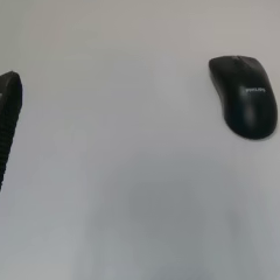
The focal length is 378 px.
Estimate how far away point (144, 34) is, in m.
0.493
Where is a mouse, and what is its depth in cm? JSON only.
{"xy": [243, 95], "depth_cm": 38.0}
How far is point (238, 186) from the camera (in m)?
0.338
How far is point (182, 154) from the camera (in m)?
0.360
